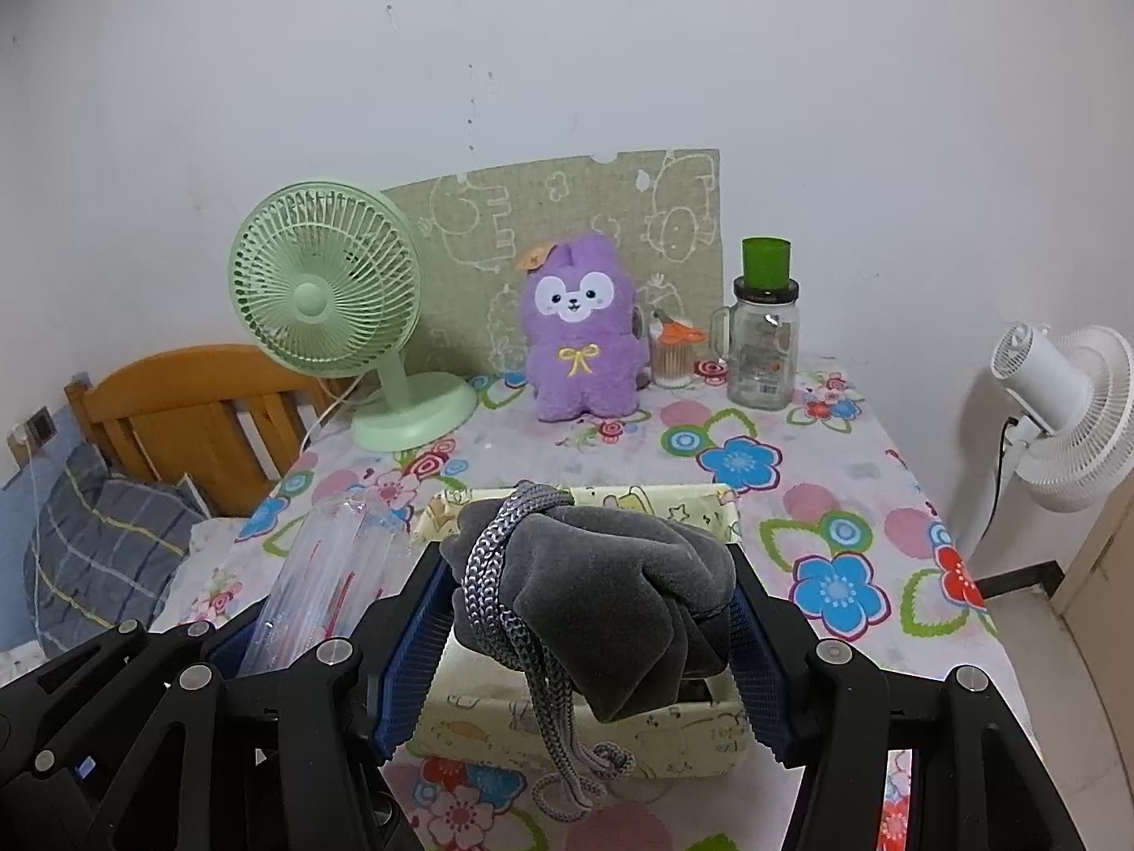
If the green desk fan were picked up and set down at the green lid, it would have traveled across the image to the right.
To be horizontally centred in the photo, the small container @ (x=756, y=334) would need to move left.
The displacement taking the purple plush toy @ (x=585, y=359) to the small container @ (x=756, y=334), expressed in the camera's left/right, up/down and forward/back, is 18.0cm to the right, 2.5cm up and 3.9cm back.
